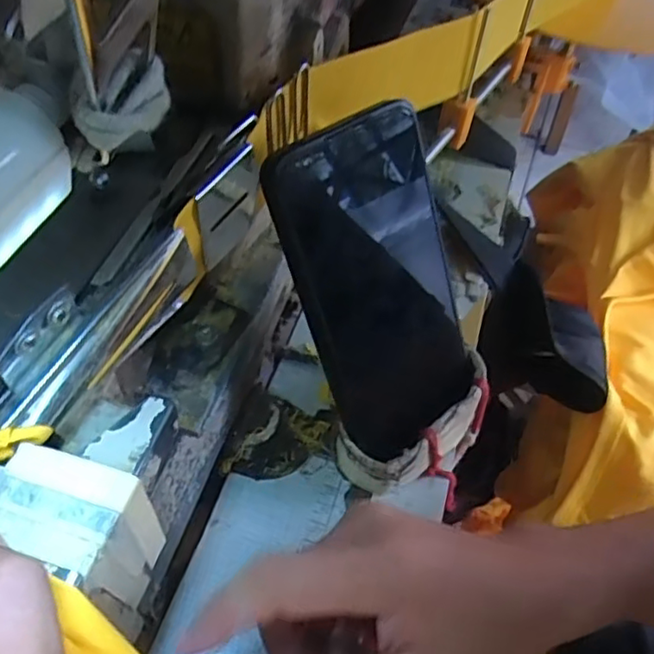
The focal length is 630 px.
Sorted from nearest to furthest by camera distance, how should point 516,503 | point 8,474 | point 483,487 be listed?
point 8,474, point 516,503, point 483,487

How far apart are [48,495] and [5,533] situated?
15 millimetres

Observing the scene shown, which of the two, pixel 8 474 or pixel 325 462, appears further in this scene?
pixel 325 462

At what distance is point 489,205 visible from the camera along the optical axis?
46.2 cm

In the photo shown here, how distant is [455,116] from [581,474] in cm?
25.4

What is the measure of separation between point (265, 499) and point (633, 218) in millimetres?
480

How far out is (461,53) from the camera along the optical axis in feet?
1.163

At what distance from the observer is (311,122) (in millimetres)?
307

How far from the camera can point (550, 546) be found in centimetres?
26.0

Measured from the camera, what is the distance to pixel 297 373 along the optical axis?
0.362 m

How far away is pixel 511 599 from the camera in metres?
0.227

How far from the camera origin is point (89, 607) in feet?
0.601

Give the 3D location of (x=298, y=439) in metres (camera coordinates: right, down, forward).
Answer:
(-0.015, 0.060, 0.335)

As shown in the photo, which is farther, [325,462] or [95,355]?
[325,462]

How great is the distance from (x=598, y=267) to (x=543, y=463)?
198 mm

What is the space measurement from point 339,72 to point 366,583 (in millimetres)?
220

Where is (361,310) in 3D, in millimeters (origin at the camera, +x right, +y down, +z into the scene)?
(15, -7, 279)

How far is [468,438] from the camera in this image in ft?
1.131

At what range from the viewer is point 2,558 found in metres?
0.167

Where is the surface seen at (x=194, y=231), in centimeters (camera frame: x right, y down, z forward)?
(-5.1, -3.7, 24.3)

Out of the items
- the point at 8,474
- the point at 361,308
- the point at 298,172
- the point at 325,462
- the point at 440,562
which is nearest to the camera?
the point at 8,474

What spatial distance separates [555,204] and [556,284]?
10.13 inches

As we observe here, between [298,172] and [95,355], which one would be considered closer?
[95,355]
